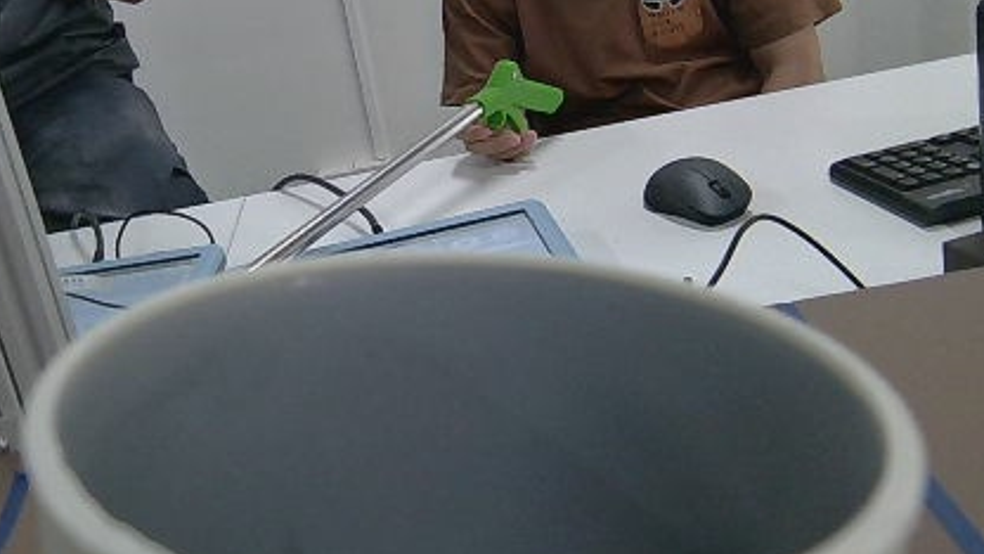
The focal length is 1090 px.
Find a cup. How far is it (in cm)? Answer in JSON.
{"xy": [396, 512], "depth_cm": 14.9}
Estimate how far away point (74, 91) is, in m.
1.57
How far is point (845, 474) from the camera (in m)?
0.12
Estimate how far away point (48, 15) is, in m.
1.57
